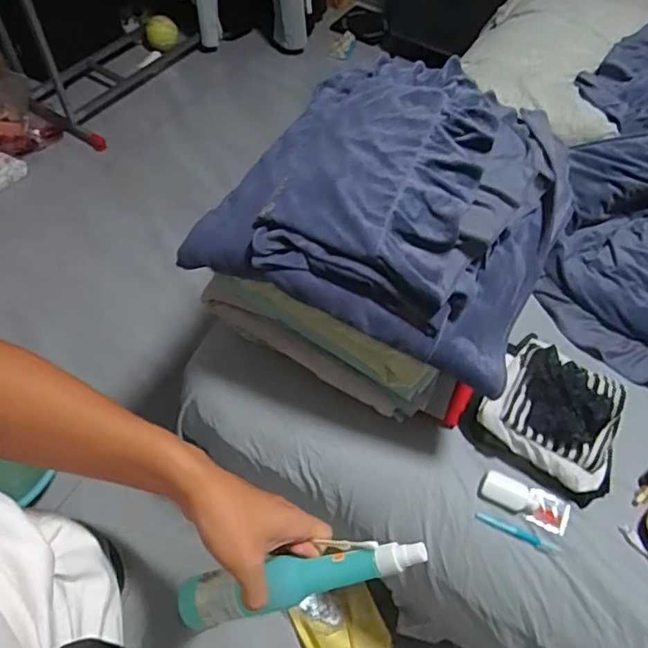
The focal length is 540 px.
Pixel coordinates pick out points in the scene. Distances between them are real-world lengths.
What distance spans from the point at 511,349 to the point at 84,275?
1.37m

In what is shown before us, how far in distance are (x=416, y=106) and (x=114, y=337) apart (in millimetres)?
1201

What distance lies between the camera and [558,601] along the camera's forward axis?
894 mm

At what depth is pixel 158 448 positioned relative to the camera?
1.373ft

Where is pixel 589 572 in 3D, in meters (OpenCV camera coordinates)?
(0.440, 0.412, 0.901)

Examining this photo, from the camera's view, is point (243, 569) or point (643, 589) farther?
point (643, 589)

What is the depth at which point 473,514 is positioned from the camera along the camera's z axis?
94.2 centimetres

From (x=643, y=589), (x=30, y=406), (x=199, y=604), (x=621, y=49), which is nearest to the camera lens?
(x=30, y=406)

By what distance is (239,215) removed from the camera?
89.2 centimetres

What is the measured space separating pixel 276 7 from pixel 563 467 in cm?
229.8

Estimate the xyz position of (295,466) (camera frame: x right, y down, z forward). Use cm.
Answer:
(-5.4, 26.6, 101.8)

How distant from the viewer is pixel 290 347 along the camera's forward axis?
1058mm

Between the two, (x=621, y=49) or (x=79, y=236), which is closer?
(x=621, y=49)

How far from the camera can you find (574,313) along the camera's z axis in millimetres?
1170

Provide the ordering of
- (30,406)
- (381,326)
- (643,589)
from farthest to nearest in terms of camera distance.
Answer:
(643,589) → (381,326) → (30,406)

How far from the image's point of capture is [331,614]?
1270mm

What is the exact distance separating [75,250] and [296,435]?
122.0 centimetres

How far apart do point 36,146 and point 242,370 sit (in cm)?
153.4

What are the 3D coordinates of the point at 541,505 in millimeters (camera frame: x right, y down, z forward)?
(379, 318, 950)

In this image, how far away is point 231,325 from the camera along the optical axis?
109.4cm

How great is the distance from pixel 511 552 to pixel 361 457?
293mm

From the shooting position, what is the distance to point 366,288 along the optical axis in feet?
2.62

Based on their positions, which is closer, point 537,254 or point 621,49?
point 537,254
